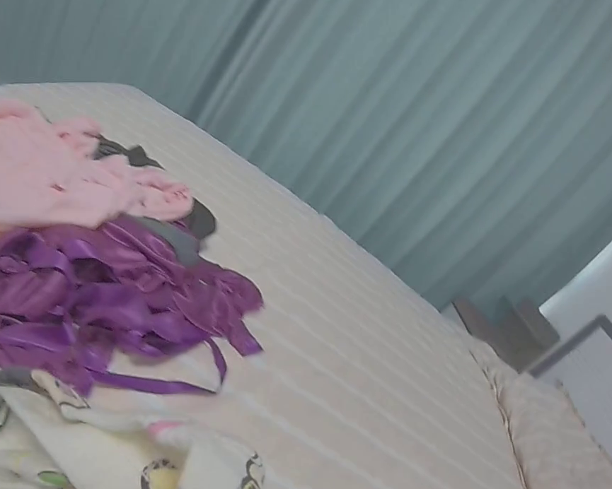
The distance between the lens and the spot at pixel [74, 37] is 1.37 meters.
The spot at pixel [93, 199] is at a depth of 0.36 meters.
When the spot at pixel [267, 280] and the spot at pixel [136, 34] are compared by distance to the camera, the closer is the spot at pixel [267, 280].
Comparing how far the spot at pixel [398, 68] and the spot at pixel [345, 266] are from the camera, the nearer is the spot at pixel [345, 266].
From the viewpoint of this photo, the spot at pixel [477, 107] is 1.40 meters away.
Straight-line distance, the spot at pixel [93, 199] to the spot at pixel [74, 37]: 1.56 meters.
